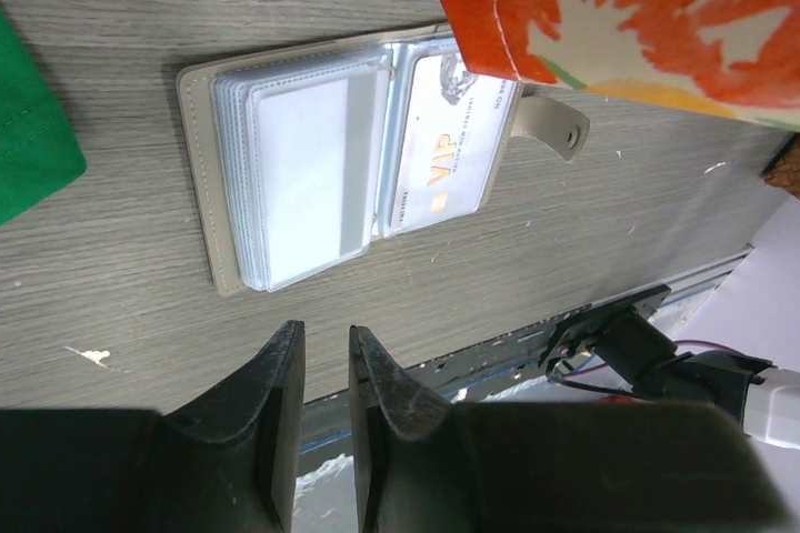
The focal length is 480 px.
Question: Turning the photo 90 degrees so its right edge becomes the bottom, would the white credit card seen at (458,108) be above or below the gripper?
Answer: below

Question: If I nudge the white credit card seen at (458,108) horizontally to decrease its separation from the gripper, does it move left or right?
Answer: left

